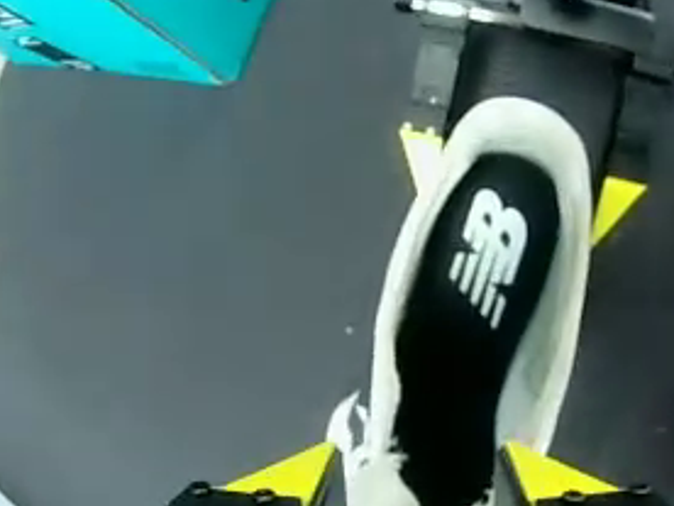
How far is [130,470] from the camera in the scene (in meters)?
0.332

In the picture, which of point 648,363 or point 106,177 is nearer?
point 648,363

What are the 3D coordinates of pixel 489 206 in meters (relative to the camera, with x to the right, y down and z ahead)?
(0.071, -0.022, 0.232)

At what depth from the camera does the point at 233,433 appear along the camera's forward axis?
1.008 feet

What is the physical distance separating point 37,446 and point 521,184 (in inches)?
16.59

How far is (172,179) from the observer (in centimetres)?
33.6

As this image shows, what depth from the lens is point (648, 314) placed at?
0.777 feet

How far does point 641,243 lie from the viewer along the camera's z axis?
0.792 ft

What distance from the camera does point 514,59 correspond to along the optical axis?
0.213 m

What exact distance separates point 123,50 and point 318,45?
0.128 m

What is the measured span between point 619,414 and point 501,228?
123 mm

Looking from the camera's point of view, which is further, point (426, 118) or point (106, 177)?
point (106, 177)

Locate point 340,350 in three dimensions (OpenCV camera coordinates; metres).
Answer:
(0.001, 0.055, 0.289)

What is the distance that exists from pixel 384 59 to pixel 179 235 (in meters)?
0.171

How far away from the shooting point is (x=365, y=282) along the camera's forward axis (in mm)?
288

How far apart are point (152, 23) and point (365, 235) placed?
0.167m

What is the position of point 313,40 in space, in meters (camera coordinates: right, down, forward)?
(-0.018, -0.136, 0.313)

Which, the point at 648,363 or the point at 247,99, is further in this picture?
the point at 247,99

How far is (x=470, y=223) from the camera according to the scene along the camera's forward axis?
235mm

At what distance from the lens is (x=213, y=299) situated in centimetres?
31.8

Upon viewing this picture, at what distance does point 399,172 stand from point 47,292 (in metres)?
0.293

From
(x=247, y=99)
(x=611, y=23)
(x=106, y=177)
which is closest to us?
(x=611, y=23)

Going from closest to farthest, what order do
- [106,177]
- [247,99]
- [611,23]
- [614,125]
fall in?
[611,23]
[614,125]
[247,99]
[106,177]
